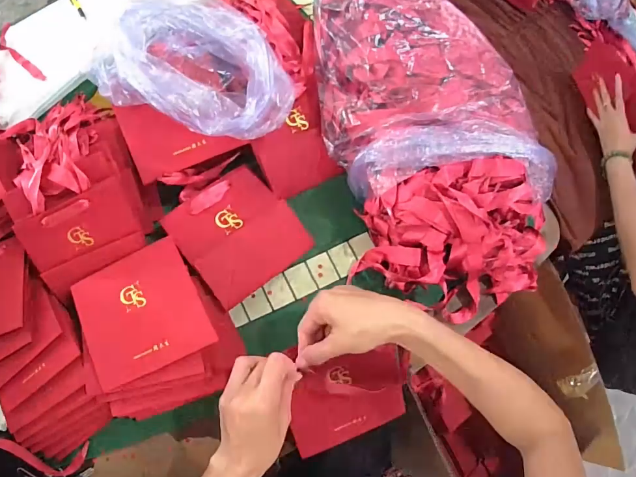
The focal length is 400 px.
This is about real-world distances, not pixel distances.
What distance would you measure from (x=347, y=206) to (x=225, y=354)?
9.47 inches

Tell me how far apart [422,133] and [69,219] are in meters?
0.420

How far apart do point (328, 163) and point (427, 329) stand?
0.902 feet

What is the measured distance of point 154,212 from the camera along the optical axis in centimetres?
49.9

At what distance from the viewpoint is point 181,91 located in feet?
1.373

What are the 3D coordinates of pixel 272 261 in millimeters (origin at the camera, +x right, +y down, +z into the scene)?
(-57, 28, 493)

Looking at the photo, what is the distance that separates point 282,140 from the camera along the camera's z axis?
515 mm

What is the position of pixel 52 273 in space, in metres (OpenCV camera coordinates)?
(-0.316, 0.039, 0.406)

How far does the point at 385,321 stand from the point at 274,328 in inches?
7.02

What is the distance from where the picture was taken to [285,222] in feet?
1.678

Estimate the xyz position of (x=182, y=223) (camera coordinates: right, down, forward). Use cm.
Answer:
(-16.2, -1.9, 46.7)

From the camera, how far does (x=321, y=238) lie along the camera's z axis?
1.697 ft

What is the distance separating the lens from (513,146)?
444mm

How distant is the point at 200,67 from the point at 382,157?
0.247 m

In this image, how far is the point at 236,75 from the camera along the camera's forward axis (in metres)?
0.490

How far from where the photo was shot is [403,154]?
436 millimetres

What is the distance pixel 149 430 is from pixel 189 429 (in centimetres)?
4.9

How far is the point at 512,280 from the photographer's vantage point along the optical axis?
509 mm
